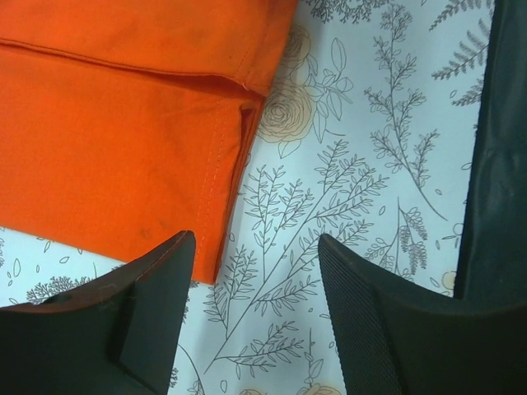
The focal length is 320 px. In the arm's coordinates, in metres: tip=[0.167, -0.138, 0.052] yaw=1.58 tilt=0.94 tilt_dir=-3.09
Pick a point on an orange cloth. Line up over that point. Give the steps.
Orange cloth: at (132, 99)
Spot straight below the gripper: (259, 235)
Error right in the picture ≈ -0.075 m
Error up in the picture ≈ 0.081 m
Picture right, in the arm's axes = (cos(yaw), sin(yaw)) = (cos(1.58), sin(1.58)) = (-0.009, 1.000)
Picture up, in the arm's axes = (-sin(yaw), cos(yaw)) = (-1.000, -0.009)
Move = error right * picture right + error up * picture up = -0.075 * (-0.009, 1.000) + 0.081 * (-1.000, -0.009) = (-0.080, -0.076) m
New position = tip + move = (0.167, -0.138) + (-0.080, -0.076) = (0.087, -0.214) m
Distance to move = sqrt((-0.080)^2 + (-0.076)^2) = 0.110 m
Lined up already (within 0.02 m)? 0.110 >= 0.02, so no
